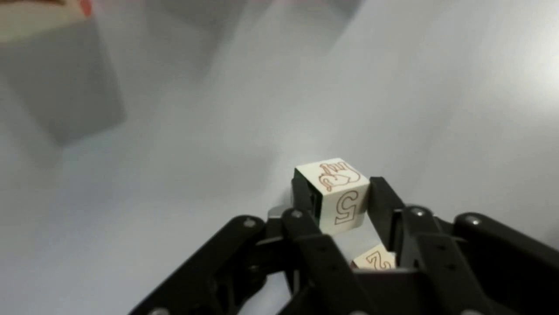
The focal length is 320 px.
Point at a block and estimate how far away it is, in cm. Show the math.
Location: (338, 185)
Edge pixels: (323, 160), (354, 227)
Apparent size = √((354 - 323)² + (227 - 160)²) = 74 px
Physical size ≈ 3.9 cm
Distance from the camera = focal length × physical size / apparent size = 320 × 3.9 / 74 = 16.9 cm
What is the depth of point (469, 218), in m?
0.120
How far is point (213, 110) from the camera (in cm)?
16.0
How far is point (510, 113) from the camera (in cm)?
24.8
